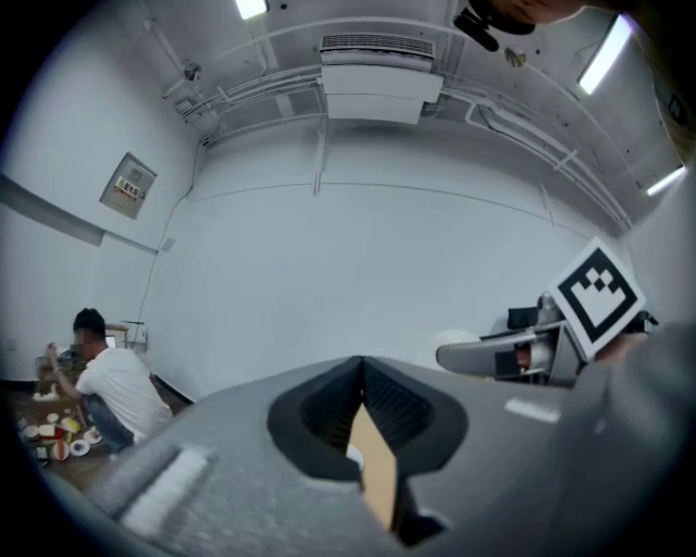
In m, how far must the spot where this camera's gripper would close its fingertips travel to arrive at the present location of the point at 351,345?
0.902

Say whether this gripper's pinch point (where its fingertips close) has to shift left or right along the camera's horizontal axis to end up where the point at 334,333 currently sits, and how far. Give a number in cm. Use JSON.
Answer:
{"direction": "left", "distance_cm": 11.4}

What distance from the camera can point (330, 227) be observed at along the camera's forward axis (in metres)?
1.092

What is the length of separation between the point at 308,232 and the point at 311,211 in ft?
0.552

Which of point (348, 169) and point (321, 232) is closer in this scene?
point (321, 232)

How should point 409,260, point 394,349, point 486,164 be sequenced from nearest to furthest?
1. point 394,349
2. point 409,260
3. point 486,164

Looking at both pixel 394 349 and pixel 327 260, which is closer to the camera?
pixel 394 349

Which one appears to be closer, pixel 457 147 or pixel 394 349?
pixel 394 349

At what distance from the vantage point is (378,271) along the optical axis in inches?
40.25

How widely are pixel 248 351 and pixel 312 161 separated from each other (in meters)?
1.563

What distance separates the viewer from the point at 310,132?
50.63 inches

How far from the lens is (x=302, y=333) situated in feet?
3.158

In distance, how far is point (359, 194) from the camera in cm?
113.8

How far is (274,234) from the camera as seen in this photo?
3.603 feet

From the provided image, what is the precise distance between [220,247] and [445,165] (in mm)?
2045

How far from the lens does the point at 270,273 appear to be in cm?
104.3

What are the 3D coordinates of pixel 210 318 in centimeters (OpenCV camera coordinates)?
(-106.3, 30.6, 98.9)

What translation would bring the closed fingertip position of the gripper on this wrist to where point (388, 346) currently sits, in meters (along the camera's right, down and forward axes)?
(0.212, 0.361, 0.819)

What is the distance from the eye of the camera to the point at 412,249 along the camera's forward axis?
1.044 m

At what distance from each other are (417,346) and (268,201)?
58.96 inches

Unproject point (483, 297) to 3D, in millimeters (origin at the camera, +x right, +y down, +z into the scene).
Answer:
(913, 140, 961)

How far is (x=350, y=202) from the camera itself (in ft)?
3.692

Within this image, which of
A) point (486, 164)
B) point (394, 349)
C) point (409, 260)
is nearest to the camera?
point (394, 349)

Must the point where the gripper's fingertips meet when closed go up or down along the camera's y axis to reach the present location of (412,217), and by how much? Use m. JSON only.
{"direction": "up", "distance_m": 0.485}

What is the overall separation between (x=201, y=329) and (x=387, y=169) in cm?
195.8

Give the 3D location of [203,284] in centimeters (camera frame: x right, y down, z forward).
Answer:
(-117.5, 5.5, 104.2)

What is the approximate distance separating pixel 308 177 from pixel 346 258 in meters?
0.764
